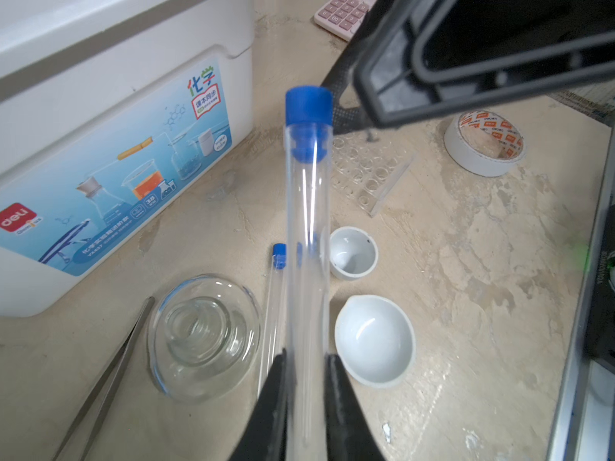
(1) From the camera's point of view, is the test tube seen at (308,208) or the spot at (521,166) farther away?
Solution: The spot at (521,166).
(2) How far is the spot at (509,83) from where the picture was taken?
Solution: 6.1 centimeters.
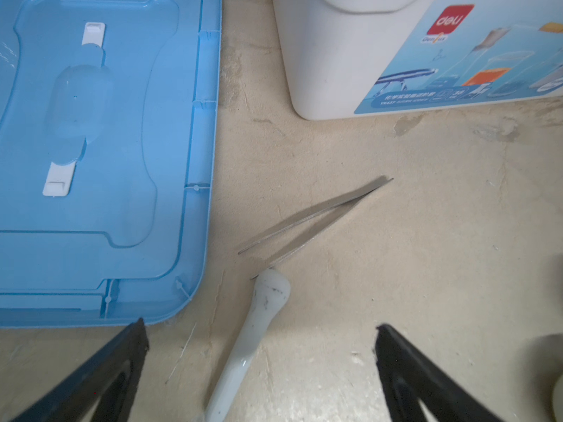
(3) From the camera's point of view, is the white pestle seen at (253,336) or the spot at (437,400) farther away?
Solution: The white pestle seen at (253,336).
(4) How far is the thin tweezers seen at (361,192) from where the picture was taken?
Solution: 20.7 centimeters.
